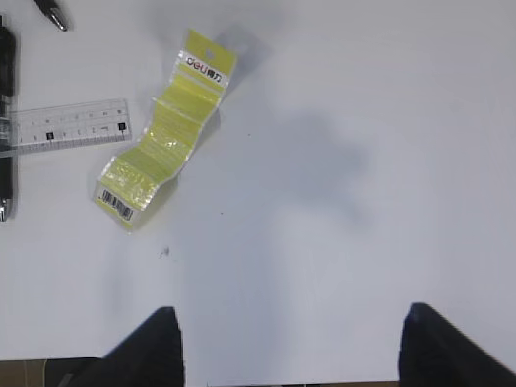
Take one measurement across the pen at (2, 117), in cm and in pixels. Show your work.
Real size ≈ 13.8 cm
Edges: (2, 26), (2, 221)
Apparent size = 221 − 26 = 195 px
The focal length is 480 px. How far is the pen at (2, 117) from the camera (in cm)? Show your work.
Distance from the camera = focal length × real size ÷ apparent size = 480 × 13.8 ÷ 195 = 34.0 cm
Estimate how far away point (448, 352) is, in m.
0.09
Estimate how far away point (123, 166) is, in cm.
33.3
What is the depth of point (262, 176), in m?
0.34
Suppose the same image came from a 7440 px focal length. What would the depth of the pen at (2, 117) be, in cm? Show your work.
Distance from the camera = focal length × real size ÷ apparent size = 7440 × 13.8 ÷ 195 = 526.5 cm
